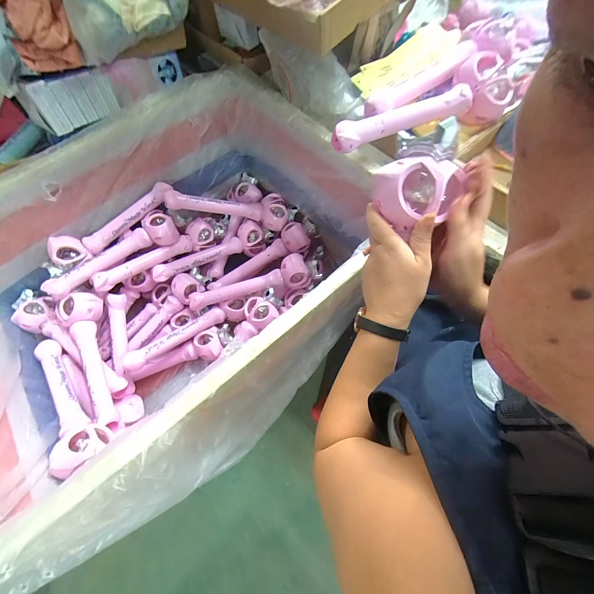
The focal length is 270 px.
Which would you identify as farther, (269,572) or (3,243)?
(269,572)

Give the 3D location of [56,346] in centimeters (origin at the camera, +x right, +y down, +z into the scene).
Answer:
(-58.1, 12.0, 65.9)

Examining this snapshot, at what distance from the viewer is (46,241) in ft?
2.125

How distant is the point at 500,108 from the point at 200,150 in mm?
682

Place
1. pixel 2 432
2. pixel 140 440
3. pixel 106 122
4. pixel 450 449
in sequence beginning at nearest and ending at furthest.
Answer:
1. pixel 450 449
2. pixel 140 440
3. pixel 2 432
4. pixel 106 122

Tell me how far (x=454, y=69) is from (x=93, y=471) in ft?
2.905

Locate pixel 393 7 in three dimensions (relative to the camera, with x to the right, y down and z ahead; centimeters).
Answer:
(19.9, -60.1, 56.6)

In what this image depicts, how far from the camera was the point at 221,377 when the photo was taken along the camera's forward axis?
1.219ft

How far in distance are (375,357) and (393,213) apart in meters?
0.164

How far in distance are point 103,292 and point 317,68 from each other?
0.704m

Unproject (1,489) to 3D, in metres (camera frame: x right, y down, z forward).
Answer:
(-0.434, 0.283, 0.401)

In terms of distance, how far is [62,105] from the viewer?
539 mm

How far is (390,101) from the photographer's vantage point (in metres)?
0.516

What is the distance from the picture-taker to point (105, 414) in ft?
1.899

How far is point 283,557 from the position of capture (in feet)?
2.698

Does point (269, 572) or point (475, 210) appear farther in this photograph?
point (269, 572)

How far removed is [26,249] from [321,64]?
0.771 m

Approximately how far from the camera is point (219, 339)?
2.446 feet

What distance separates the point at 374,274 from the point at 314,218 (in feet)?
1.578

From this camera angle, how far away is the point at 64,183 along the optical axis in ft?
1.949

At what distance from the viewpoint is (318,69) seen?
0.549 meters

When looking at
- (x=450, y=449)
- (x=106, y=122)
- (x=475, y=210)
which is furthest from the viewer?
(x=106, y=122)
